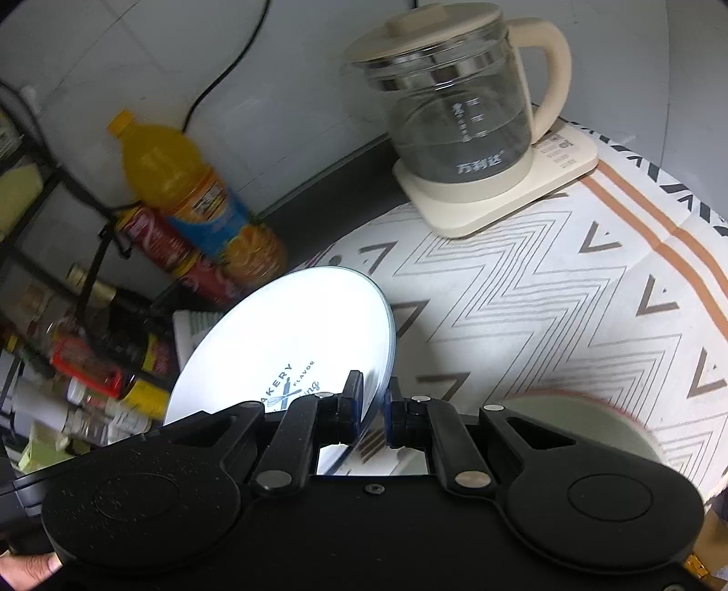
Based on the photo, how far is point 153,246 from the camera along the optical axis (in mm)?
347

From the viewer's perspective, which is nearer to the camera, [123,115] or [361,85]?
[123,115]

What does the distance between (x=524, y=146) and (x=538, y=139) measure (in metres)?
0.055

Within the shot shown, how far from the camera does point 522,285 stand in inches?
11.02

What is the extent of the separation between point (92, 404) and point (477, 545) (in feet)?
1.672

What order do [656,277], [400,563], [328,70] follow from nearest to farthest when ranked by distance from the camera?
[400,563]
[656,277]
[328,70]

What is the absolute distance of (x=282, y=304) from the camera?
206 mm

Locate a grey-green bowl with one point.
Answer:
[587,425]

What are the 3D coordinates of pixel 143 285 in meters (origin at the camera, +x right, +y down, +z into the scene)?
(-0.332, -0.024, 0.406)

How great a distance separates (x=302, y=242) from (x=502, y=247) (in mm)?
249

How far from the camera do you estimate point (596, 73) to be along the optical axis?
425 mm

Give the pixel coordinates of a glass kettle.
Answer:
(459, 118)

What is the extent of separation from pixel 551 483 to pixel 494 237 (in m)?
0.295

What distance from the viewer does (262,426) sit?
86 millimetres

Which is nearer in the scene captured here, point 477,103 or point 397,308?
point 477,103

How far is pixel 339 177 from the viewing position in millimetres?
427

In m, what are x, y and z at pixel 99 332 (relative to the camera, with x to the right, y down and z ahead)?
(-0.288, 0.031, 0.269)

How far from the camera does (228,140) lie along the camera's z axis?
0.356 metres

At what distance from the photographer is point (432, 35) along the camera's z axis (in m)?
0.190
